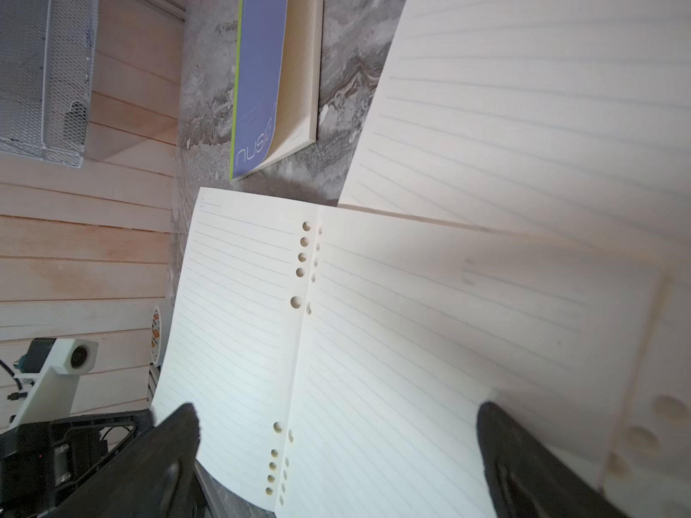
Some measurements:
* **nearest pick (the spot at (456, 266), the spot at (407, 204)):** spot at (456, 266)
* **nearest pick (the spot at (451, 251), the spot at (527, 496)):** spot at (527, 496)
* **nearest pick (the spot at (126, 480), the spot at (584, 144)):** spot at (126, 480)
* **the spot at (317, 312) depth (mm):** 174
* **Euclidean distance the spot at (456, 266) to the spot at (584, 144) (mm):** 51
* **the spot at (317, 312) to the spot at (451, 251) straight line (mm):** 92
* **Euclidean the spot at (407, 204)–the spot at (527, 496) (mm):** 99
